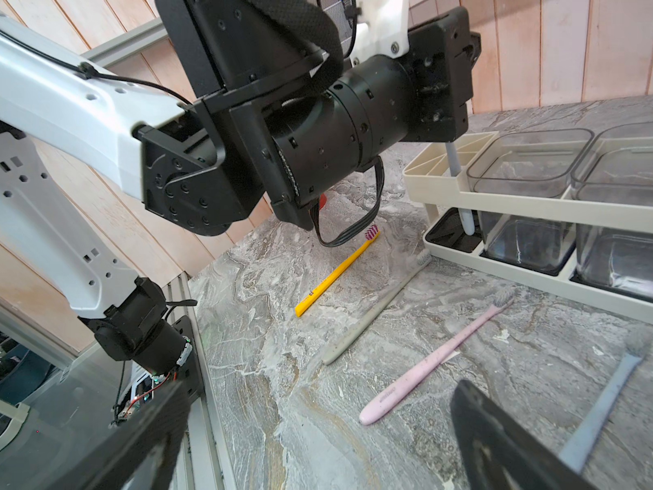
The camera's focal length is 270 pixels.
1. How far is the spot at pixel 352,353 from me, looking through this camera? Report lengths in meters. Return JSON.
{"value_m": 0.312}
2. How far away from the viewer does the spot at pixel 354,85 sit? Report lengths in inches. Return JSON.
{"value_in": 6.6}
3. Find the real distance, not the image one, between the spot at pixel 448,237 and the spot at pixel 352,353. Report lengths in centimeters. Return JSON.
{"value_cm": 18.3}
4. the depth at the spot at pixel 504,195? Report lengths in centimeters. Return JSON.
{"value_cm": 24.1}
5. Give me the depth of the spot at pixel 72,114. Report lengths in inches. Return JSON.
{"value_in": 7.3}
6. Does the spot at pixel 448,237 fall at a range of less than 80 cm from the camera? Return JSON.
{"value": true}
